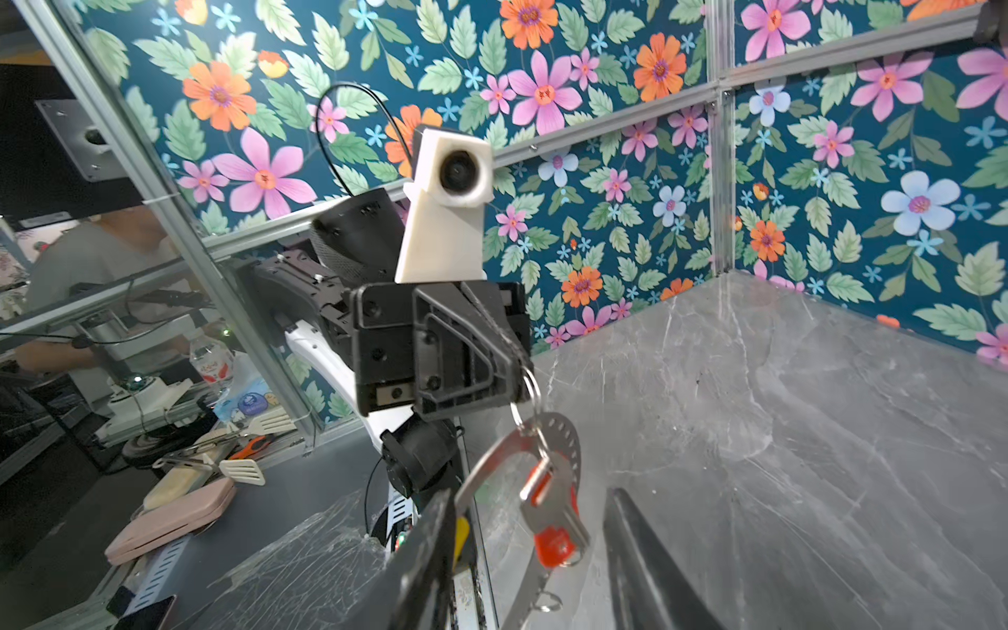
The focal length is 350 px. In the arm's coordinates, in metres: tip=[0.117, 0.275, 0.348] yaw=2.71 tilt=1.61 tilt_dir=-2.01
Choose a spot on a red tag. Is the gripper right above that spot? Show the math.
Red tag: pixel (550, 518)
Going straight down, the gripper lands: below the image
Error right in the image ~ 0.001 m
Error up in the image ~ 0.021 m
Image right, in the arm's axes = (cos(yaw), sin(yaw)) = (cos(2.71), sin(2.71)) = (-0.908, 0.418)
Image up, in the arm's axes = (-sin(yaw), cos(yaw)) = (-0.418, -0.908)
Move = error right * image right + error up * image up = 0.001 * (-0.908, 0.418) + 0.021 * (-0.418, -0.908) = (-0.010, -0.019) m
New position = tip + move = (0.117, 0.275) + (-0.010, -0.019) = (0.107, 0.256) m
Length of the move = sqrt((-0.010)**2 + (-0.019)**2) = 0.021 m
Lined up (within 0.02 m)? 0.021 >= 0.02, so no
